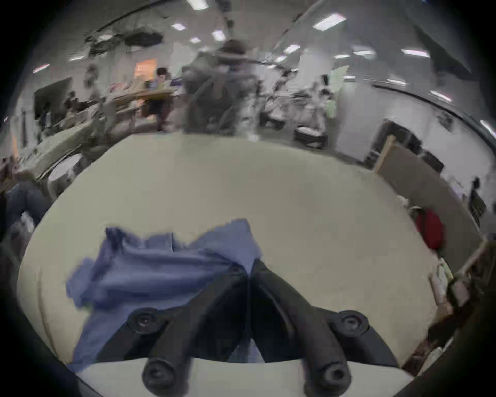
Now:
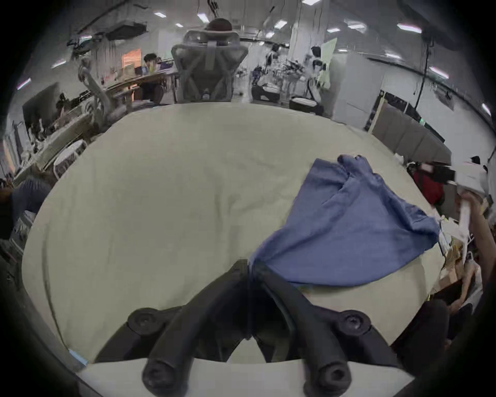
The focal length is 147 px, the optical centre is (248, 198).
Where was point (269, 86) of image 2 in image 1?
[275, 113]
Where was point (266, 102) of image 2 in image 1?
[271, 130]
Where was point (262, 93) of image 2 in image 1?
[269, 120]
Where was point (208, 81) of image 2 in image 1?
[215, 109]
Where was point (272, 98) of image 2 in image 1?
[278, 125]
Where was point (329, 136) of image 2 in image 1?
[338, 188]
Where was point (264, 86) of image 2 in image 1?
[271, 113]
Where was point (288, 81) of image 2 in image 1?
[295, 108]
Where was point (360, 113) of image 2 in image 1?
[364, 143]
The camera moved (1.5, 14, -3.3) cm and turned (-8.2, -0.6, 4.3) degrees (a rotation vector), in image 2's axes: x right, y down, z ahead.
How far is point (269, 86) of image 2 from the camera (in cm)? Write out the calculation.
Same point in image 1: (275, 113)
Lens distortion: too large to triangulate
Depth ≈ 291.7 cm
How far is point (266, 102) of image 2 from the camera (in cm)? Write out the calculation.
Same point in image 1: (271, 130)
Lens distortion: too large to triangulate
Depth ≈ 293.7 cm
